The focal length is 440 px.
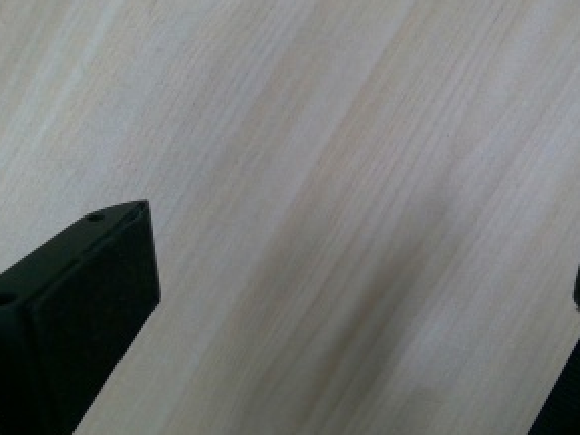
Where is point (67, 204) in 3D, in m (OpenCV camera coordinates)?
(-0.071, -0.004, 0.150)

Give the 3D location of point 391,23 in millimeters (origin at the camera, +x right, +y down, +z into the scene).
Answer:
(34, -66, 144)

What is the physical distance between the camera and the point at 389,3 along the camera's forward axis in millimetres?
144

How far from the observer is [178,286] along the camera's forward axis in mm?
147

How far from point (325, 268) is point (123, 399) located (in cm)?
7.8

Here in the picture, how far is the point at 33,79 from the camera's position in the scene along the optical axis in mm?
151

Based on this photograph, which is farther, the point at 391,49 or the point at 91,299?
the point at 391,49

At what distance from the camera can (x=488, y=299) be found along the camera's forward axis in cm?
14.1

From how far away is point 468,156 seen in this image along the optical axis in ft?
0.47

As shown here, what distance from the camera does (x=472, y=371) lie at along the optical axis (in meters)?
0.14

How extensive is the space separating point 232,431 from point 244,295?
4.5 centimetres

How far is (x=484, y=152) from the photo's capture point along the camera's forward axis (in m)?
0.14

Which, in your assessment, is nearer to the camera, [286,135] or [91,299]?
[91,299]

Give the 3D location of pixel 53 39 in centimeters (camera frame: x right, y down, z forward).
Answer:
(-7.7, -5.8, 15.1)

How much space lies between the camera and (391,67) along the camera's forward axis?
144 millimetres

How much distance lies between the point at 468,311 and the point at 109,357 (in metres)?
0.11

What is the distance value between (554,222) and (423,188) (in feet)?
0.15

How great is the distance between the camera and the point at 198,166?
147 mm

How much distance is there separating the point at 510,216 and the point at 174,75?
0.399 ft

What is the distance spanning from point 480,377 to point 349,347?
4.6 centimetres

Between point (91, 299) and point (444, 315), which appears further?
point (444, 315)
